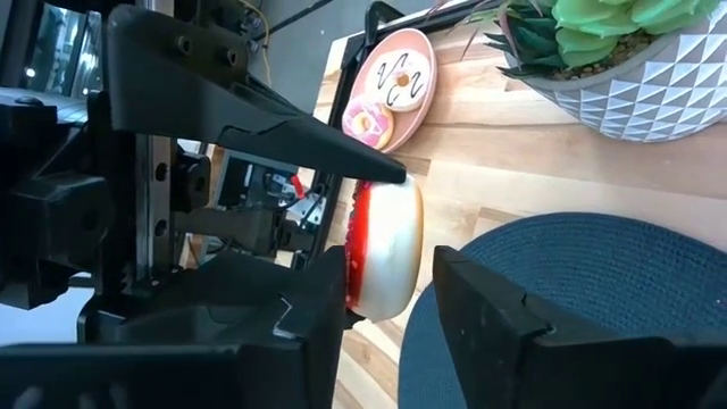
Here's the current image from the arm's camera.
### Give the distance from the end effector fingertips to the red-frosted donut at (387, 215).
0.7 inches

